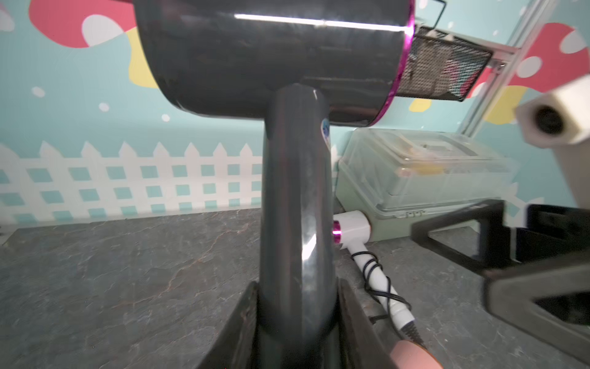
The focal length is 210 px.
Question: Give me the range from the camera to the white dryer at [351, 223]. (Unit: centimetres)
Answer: Approx. 45.9cm

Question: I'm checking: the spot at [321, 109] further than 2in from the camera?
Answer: Yes

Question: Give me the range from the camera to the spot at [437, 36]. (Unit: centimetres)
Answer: Approx. 29.5cm

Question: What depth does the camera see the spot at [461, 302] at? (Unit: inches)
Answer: Approx. 16.8in

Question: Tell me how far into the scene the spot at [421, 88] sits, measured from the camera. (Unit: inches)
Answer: Approx. 13.8in

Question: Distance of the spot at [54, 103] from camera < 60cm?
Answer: Yes

